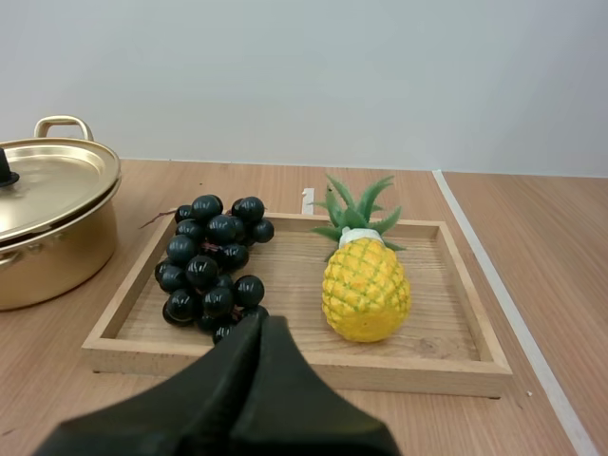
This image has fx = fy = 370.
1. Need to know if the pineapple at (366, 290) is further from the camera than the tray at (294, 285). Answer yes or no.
No.
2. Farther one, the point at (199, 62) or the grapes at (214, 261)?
point at (199, 62)
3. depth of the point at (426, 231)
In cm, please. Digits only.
34.3
